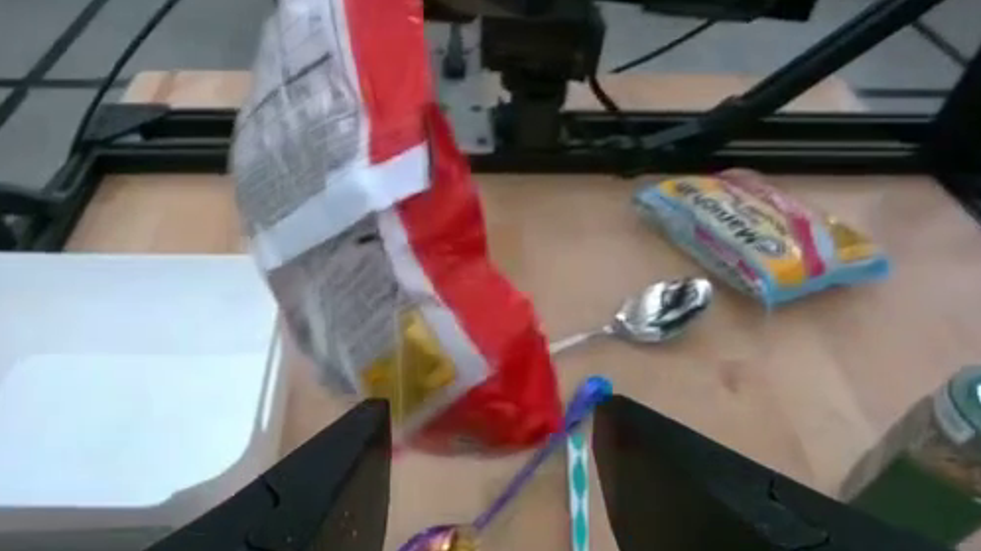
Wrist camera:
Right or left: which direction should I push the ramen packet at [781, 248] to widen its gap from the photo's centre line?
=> right
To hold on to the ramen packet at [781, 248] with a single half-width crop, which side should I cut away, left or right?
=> left
